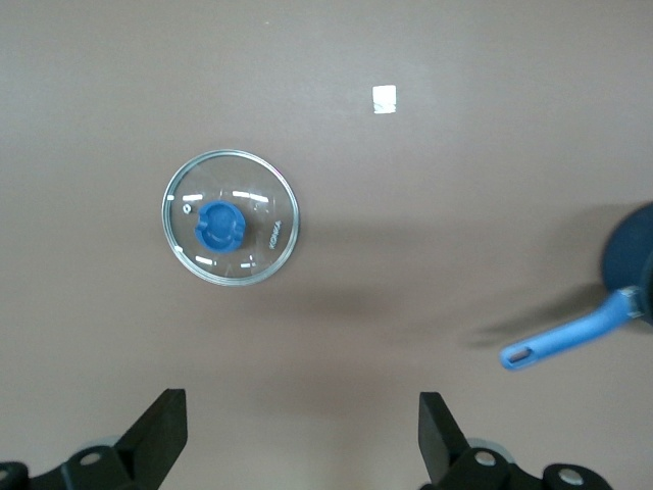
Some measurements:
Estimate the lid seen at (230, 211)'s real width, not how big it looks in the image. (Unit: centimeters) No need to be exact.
Looks like 17 centimeters.
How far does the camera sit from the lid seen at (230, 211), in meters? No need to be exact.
I'd estimate 0.47 meters.
